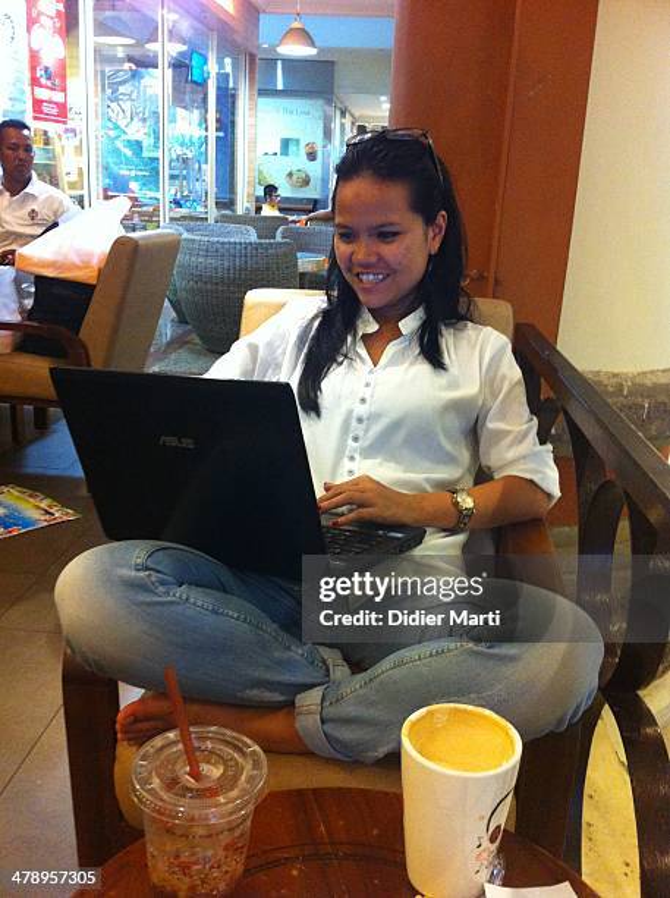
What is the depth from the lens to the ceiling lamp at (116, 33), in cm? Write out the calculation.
Opposite edges: (93, 33), (136, 33)
True size parallel to the image plane ≈ 28.6 cm
Size in the image = 136 - 93 = 43 px
Focal length ≈ 830 px
Distance = focal length · true size / size in the image = 830 · 28.6 / 43 = 552.0 cm
